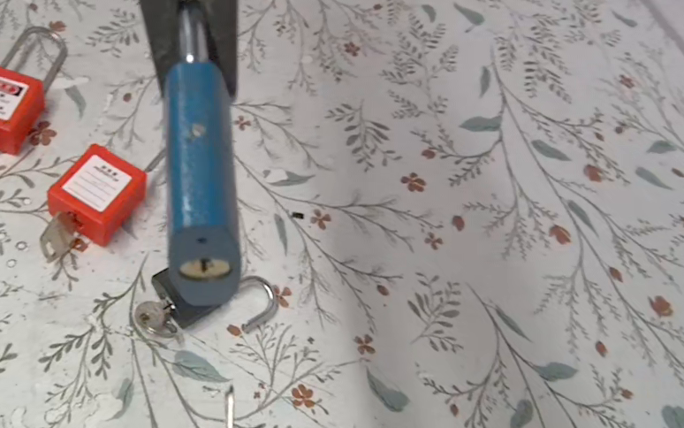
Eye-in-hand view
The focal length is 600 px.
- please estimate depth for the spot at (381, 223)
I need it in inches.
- around 15.7 in
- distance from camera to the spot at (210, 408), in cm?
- around 29.0 cm
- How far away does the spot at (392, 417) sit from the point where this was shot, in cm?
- around 32.2 cm
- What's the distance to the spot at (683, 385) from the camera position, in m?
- around 0.401 m
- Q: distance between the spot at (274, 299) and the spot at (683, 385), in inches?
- around 10.1 in
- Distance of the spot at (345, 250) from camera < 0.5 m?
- yes
